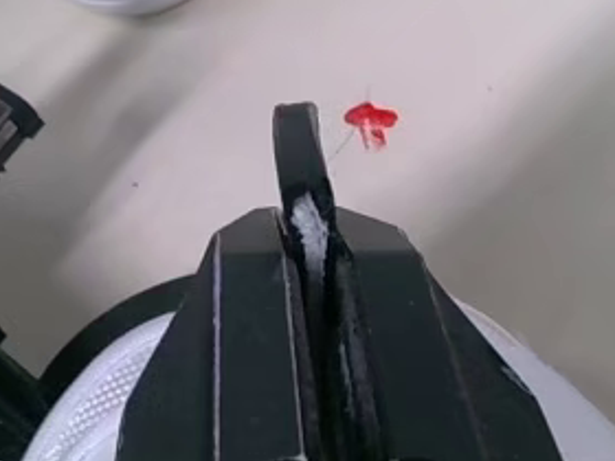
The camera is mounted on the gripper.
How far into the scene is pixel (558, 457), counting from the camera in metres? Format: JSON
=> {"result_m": 0.067}
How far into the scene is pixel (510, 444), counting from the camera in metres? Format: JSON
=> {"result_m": 0.067}
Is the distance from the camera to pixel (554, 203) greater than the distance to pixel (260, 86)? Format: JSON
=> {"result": false}
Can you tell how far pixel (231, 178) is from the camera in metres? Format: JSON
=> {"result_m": 0.219}
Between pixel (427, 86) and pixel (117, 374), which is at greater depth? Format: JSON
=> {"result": "pixel (427, 86)"}
